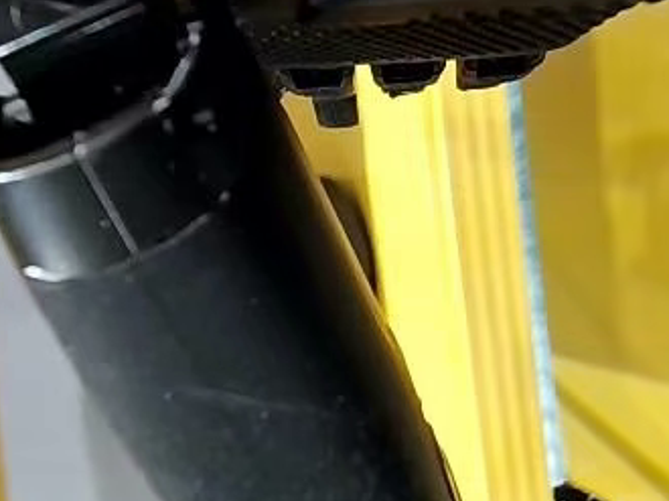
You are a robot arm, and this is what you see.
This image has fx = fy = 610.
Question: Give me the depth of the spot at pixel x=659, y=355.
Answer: 67.0 centimeters.

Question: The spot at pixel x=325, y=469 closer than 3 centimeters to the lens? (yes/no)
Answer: No.

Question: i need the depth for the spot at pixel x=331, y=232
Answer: 7.0 centimeters.

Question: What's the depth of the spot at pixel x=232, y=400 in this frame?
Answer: 6.3 centimeters.

